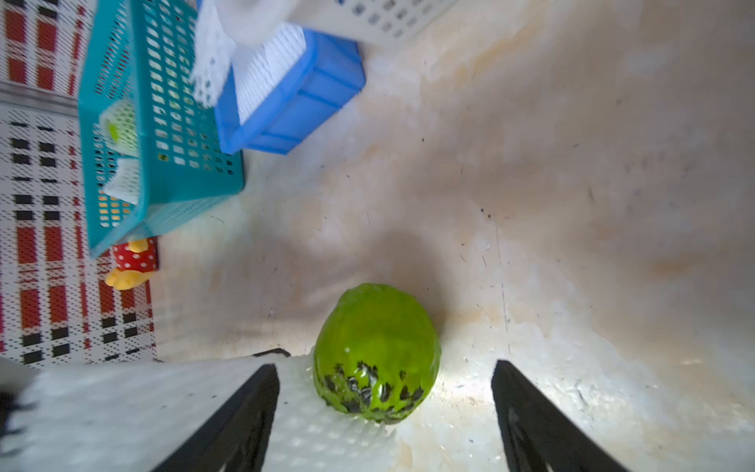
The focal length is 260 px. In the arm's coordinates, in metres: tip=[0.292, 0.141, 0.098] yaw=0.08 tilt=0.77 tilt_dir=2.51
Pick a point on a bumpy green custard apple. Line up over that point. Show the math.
Bumpy green custard apple: pixel (378, 343)
Where the gripper would land: (467, 319)
Error right in the image ~ -0.024 m
Error up in the image ~ -0.001 m
Image right, in the arm's axes = (cos(yaw), sin(yaw)) = (cos(0.08), sin(0.08)) = (0.997, 0.080)
Image up, in the arm's axes = (-sin(yaw), cos(yaw)) = (-0.080, 0.997)
Move = error right * image right + error up * image up = -0.024 * (0.997, 0.080) + (-0.001) * (-0.080, 0.997) = (-0.024, -0.003) m
Goal = tip + move = (0.292, 0.141) + (-0.024, -0.003) = (0.268, 0.138) m
Length of the move = sqrt((-0.024)**2 + (-0.003)**2) = 0.024 m
Already lined up (within 0.02 m)? 0.024 >= 0.02, so no
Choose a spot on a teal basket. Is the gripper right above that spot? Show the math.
Teal basket: pixel (140, 56)
Where the gripper would land: (467, 319)
Error right in the image ~ -0.253 m
Error up in the image ~ 0.195 m
Image right, in the arm's axes = (cos(yaw), sin(yaw)) = (cos(0.08), sin(0.08)) = (0.997, 0.080)
Image up, in the arm's axes = (-sin(yaw), cos(yaw)) = (-0.080, 0.997)
Move = error right * image right + error up * image up = -0.253 * (0.997, 0.080) + 0.195 * (-0.080, 0.997) = (-0.268, 0.174) m
Goal = tip + move = (0.292, 0.141) + (-0.268, 0.174) = (0.024, 0.315) m
Length of the move = sqrt((-0.268)**2 + 0.174**2) = 0.320 m
Lined up (within 0.02 m)? 0.320 >= 0.02, so no
